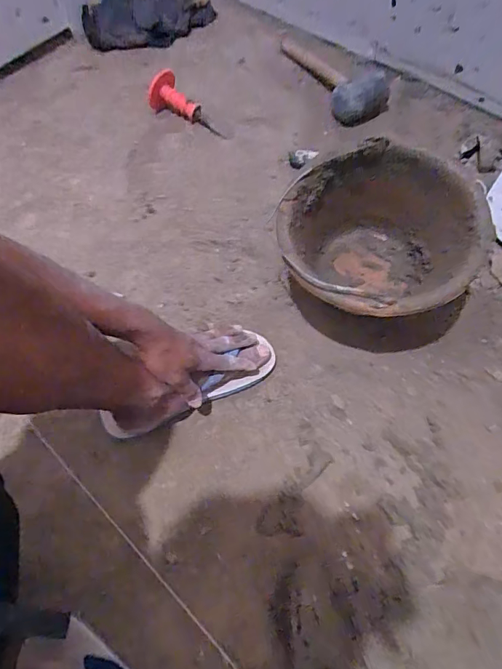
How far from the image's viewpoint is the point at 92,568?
52.4 cm

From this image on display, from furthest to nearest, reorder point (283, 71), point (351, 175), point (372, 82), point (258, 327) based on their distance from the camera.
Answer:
point (283, 71) > point (372, 82) > point (258, 327) > point (351, 175)

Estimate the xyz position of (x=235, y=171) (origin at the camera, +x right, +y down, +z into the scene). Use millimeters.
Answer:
(-29, -303, 793)

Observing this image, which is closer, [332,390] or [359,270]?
[332,390]

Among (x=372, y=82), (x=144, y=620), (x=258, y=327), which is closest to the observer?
(x=144, y=620)

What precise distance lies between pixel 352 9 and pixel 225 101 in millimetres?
280

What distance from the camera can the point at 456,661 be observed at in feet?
1.504

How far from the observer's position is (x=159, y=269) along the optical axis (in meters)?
0.706

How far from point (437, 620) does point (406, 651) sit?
49 millimetres

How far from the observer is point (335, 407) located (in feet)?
1.970

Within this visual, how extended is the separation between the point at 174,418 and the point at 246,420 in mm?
103

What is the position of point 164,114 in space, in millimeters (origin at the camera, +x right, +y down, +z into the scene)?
(-167, -426, 823)

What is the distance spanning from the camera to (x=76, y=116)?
0.838 metres

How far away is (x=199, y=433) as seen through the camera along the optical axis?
59.7 cm

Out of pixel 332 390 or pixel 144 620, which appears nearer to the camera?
pixel 144 620

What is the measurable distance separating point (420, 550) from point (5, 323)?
522 mm

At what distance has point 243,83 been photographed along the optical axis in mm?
842

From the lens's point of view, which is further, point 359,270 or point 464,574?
point 359,270

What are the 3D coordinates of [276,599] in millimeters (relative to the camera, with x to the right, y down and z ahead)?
(30, 312, 500)

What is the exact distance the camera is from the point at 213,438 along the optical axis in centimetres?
59.4

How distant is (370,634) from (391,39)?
3.140 ft

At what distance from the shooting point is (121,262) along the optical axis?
72.0 centimetres

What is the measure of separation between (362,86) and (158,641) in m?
0.880
